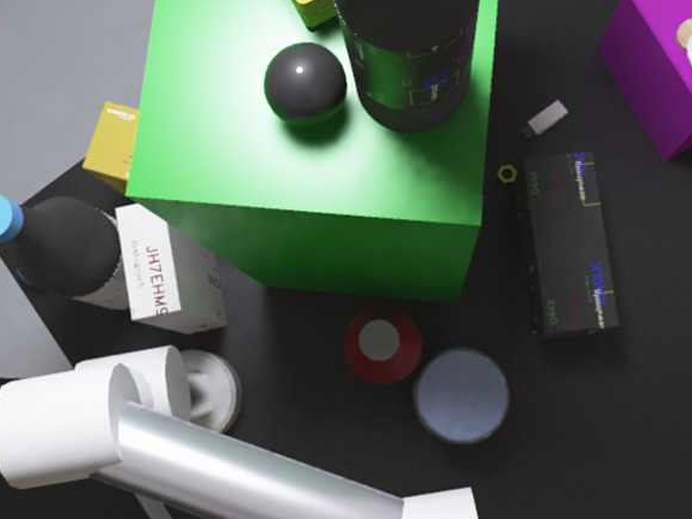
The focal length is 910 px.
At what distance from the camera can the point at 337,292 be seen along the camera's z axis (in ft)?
2.848

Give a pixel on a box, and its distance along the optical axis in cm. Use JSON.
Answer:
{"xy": [169, 275], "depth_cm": 71.8}

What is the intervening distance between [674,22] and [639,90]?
0.329 ft

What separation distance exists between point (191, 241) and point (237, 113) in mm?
334

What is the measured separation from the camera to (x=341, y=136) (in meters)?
0.475

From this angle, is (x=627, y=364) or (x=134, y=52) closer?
(x=627, y=364)

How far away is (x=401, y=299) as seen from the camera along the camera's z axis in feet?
2.846

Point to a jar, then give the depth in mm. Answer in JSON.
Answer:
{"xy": [461, 395], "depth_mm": 752}

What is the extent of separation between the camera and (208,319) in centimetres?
80.6

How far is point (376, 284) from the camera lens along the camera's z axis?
2.538 feet

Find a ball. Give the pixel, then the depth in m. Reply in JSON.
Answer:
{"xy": [305, 84], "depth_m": 0.437}

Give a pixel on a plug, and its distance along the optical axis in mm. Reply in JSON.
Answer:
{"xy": [544, 119], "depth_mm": 872}

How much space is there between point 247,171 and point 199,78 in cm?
5.9

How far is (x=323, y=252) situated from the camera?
61.4 cm

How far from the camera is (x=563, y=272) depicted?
767 millimetres

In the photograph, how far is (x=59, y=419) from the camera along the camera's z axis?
521 mm

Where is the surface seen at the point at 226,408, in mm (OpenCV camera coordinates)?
(-108, 135, 832)

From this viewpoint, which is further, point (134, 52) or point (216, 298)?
point (134, 52)

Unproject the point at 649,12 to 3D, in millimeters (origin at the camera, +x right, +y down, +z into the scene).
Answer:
(248, -202, 743)

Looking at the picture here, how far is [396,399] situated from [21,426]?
40.7 cm
